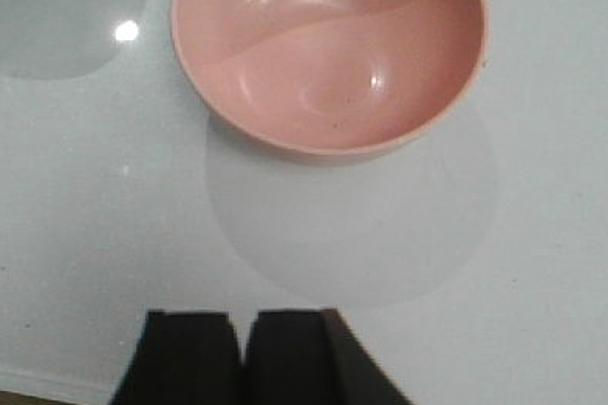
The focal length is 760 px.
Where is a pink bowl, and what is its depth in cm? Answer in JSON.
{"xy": [328, 11], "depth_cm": 36.6}
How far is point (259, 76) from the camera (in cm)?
36.5
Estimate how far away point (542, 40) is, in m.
0.385
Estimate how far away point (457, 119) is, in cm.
36.8
